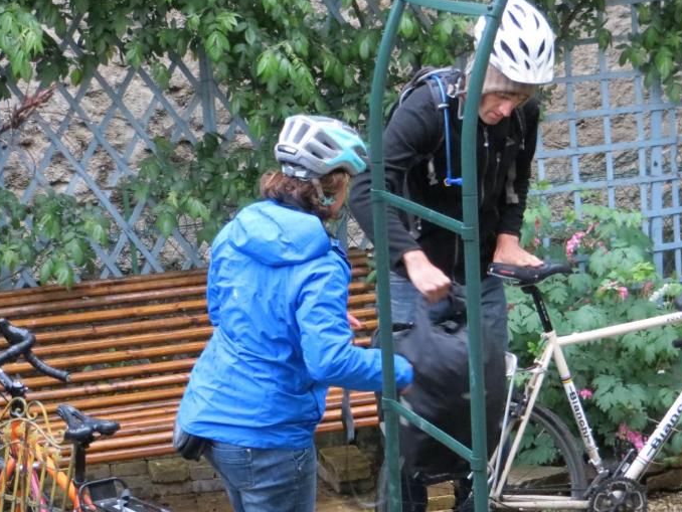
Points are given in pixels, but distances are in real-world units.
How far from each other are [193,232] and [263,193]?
298 centimetres

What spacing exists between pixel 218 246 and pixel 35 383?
1966mm

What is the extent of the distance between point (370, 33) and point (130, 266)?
5.12ft

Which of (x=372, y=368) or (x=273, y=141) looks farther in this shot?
(x=273, y=141)

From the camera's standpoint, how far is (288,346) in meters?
3.44

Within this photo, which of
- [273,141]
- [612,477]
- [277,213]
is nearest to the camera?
[277,213]

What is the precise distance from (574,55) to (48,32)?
11.4ft

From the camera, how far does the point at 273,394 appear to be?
345 cm

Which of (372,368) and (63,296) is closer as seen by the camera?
(372,368)

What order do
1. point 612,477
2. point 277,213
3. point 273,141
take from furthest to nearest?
point 273,141 → point 612,477 → point 277,213

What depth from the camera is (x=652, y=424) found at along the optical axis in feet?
17.5

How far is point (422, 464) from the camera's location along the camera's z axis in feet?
13.0

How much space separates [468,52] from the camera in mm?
5705

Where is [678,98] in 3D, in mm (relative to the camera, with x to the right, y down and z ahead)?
(1464, -685, 5947)

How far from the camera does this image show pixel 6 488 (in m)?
4.17

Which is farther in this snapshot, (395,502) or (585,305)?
(585,305)

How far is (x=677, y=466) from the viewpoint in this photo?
5344mm

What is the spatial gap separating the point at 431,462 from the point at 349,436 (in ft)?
0.92

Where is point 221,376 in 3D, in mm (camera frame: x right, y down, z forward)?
(-303, 308, 3511)

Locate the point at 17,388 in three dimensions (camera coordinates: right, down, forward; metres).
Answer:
(-0.95, 0.39, 4.06)

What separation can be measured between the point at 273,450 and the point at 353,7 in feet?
9.02

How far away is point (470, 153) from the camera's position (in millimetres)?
2954

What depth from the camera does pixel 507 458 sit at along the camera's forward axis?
15.3 feet
